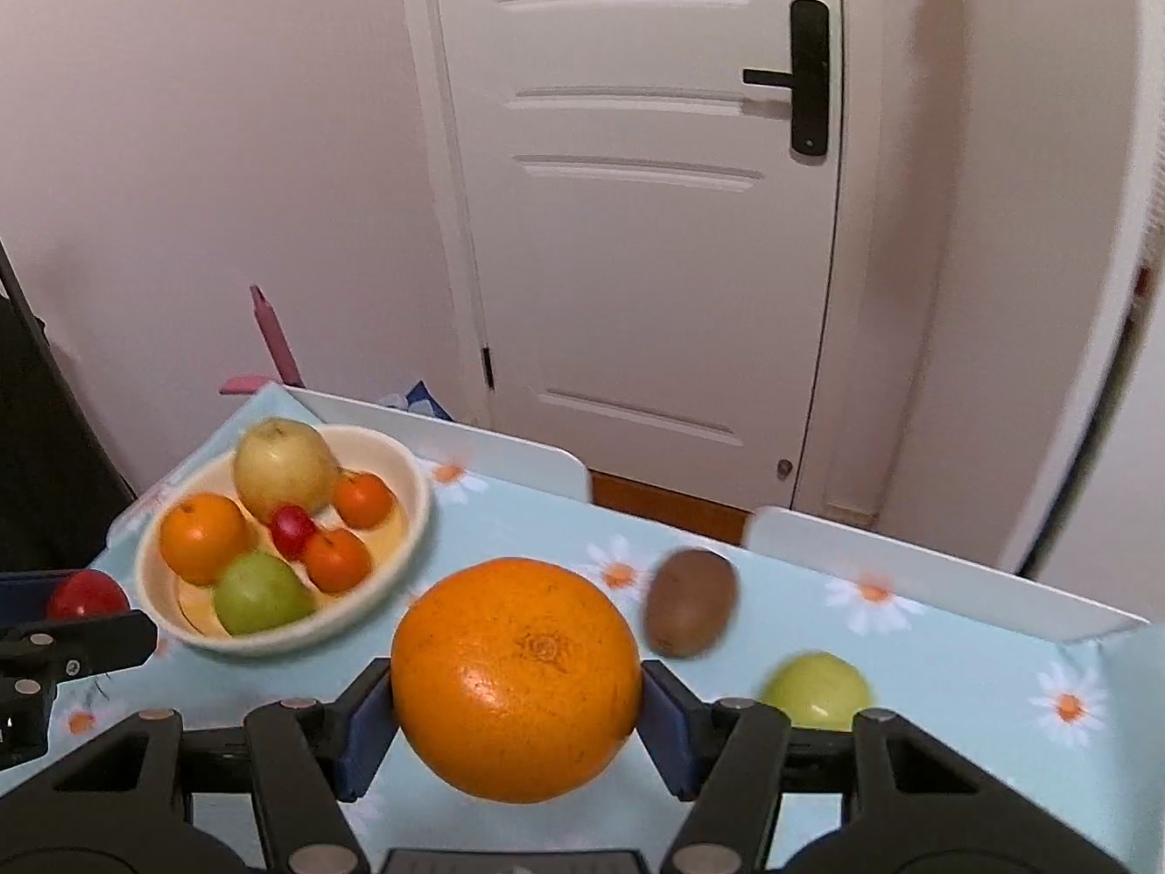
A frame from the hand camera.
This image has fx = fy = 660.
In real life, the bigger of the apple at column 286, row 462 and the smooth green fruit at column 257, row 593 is the apple.
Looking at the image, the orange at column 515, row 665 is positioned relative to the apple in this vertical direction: down.
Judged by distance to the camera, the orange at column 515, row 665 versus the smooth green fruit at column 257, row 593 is closer.
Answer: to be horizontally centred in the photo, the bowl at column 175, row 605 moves right.
